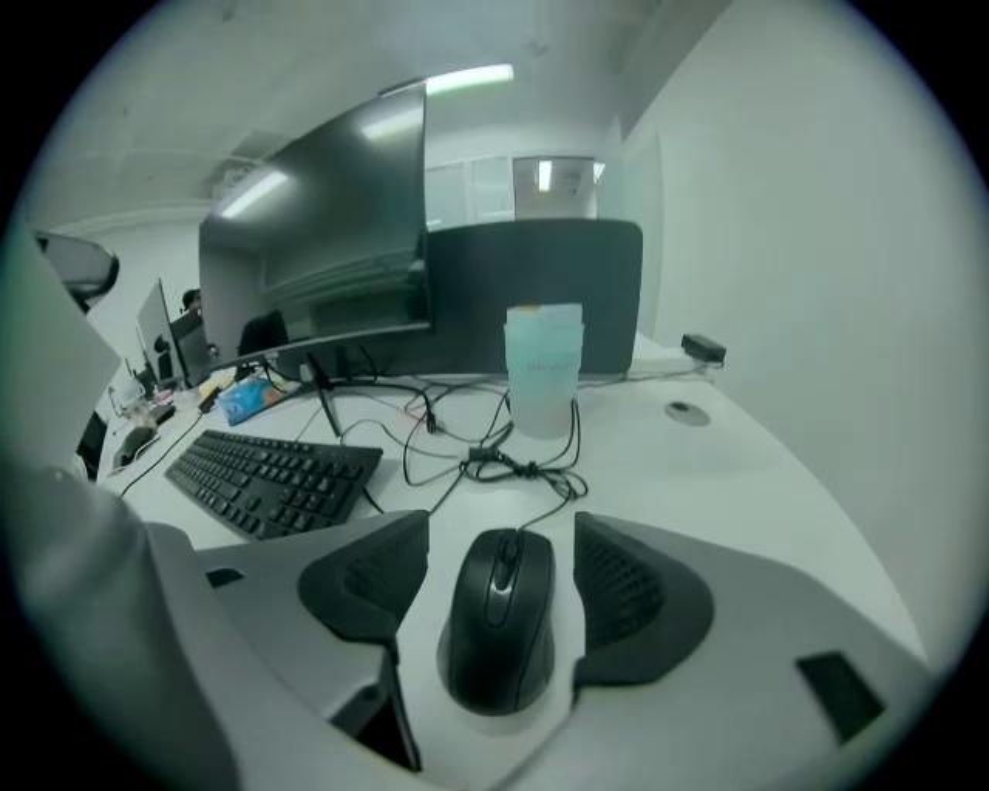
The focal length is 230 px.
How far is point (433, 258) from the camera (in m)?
0.33
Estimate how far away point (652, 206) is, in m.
1.42
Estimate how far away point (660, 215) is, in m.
1.40
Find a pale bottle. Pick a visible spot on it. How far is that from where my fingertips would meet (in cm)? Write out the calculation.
Where the fingertips would meet: at (483, 506), depth: about 10.7 cm
Pale bottle: at (541, 371), depth: about 22.1 cm
Forward = object depth - fingertip depth = 22.1 - 10.7 = 11.4 cm
Right of the fingertips: about 4.8 cm
Down from the fingertips: about -7.7 cm
Total distance = sqrt(forward^2 + right^2 + down^2) = sqrt(11.4^2 + 4.8^2 + (-7.7)^2) = 14.6 cm
